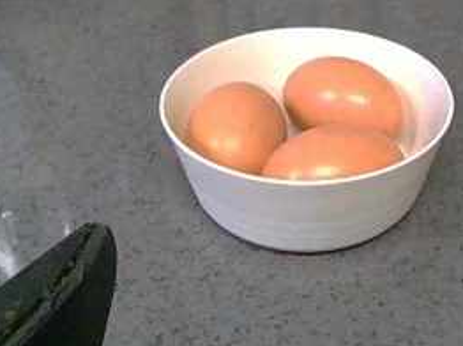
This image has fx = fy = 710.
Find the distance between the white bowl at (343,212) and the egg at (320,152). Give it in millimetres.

23mm

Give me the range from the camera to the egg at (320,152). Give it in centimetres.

25.9cm

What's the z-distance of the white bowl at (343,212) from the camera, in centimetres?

25.2cm

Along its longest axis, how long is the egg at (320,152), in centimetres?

4.9cm

